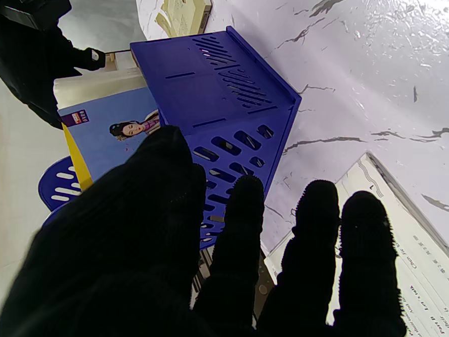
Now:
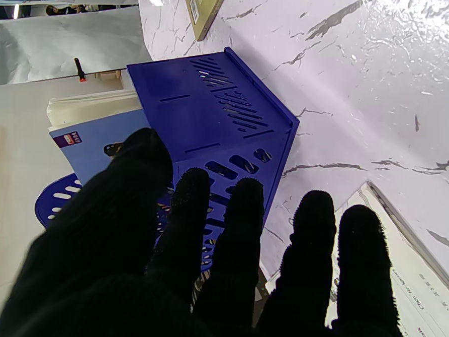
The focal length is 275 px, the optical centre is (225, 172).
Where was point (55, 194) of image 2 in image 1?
[58, 174]
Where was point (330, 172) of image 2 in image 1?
[331, 145]
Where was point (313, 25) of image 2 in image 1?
[317, 2]
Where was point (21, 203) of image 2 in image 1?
[19, 187]
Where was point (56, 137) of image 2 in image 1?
[64, 115]
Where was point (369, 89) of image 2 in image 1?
[371, 64]
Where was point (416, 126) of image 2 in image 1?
[414, 96]
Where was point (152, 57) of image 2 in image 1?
[148, 39]
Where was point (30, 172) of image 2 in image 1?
[27, 156]
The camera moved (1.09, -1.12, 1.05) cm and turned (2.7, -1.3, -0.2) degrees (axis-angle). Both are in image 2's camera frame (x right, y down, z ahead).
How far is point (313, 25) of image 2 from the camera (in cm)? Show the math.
In image 1: (317, 2)
Lens distortion: small
With the camera's turn undone = (317, 2) rotated by (-2.7, 1.3, 0.2) degrees = (322, 19)
Shift in x = 322 - 313 = 9 px, too small to triangulate
Estimated depth ≈ 20.4 cm
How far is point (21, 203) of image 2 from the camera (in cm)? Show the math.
In image 1: (19, 187)
Lens distortion: small
With the camera's turn undone = (19, 187) rotated by (-2.7, 1.3, 0.2) degrees = (28, 199)
Shift in x = 28 - 21 = 7 px, too small to triangulate
Estimated depth ≈ 70.2 cm
